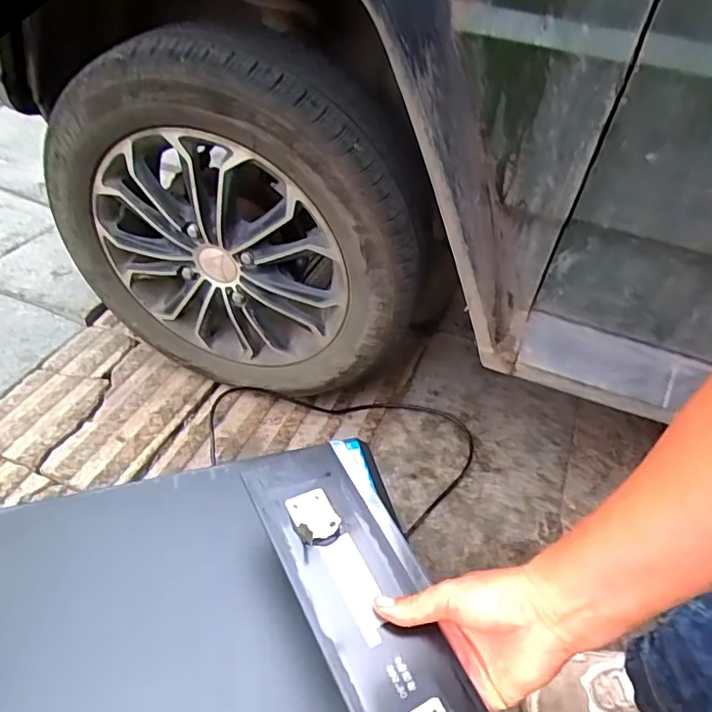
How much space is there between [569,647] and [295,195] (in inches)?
21.96

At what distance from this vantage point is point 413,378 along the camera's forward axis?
1.059m

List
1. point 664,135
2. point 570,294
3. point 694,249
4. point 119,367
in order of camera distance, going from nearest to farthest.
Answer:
point 664,135 < point 694,249 < point 570,294 < point 119,367

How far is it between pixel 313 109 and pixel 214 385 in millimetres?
540

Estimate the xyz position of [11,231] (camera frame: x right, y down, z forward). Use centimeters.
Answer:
(-91.0, -32.9, 147.7)

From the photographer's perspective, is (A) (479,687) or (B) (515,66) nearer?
(A) (479,687)

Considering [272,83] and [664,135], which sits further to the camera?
[272,83]

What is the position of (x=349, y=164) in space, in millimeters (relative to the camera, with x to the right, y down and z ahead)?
(-7, -221, 647)

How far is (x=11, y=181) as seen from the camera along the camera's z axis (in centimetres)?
171.4

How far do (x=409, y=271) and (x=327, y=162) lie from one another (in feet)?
0.577

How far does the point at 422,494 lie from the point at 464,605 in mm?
538

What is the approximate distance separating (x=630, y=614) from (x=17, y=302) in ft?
4.307

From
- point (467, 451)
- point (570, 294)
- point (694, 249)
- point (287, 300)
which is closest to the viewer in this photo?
point (694, 249)

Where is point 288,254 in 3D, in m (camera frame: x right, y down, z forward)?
(-0.092, -0.138, 0.761)

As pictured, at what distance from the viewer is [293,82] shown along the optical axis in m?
0.656

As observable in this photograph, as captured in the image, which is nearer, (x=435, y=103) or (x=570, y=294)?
(x=435, y=103)

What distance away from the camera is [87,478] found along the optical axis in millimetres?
875

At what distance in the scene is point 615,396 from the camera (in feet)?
2.374

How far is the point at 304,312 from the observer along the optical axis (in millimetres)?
824

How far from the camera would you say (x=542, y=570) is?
34.4 cm

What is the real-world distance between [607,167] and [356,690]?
0.528 metres

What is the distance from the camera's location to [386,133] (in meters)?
0.742

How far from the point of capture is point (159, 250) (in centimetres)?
86.4
